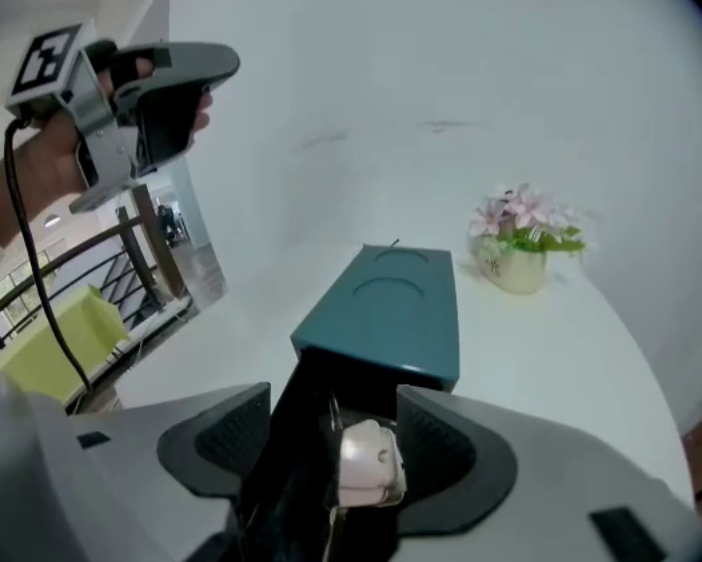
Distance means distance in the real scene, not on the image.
distance the spot at pixel (430, 279) and the spot at pixel (295, 315)
No need to be exact. That's roughly 8 inches.
For this image, determine the depth of the spot at pixel (355, 347). No need to be exact. I'd estimate 6 inches.
Please give distance of the spot at pixel (343, 341) from the spot at pixel (415, 313). No need to be exact. My estimate is 3 inches.
Please report the distance between the lens and the spot at pixel (513, 329). No need to be exact. Roughly 10 inches.
Given the spot at pixel (279, 158) and the spot at pixel (430, 279), return the one closer to the camera. It looks like the spot at pixel (430, 279) is nearer.
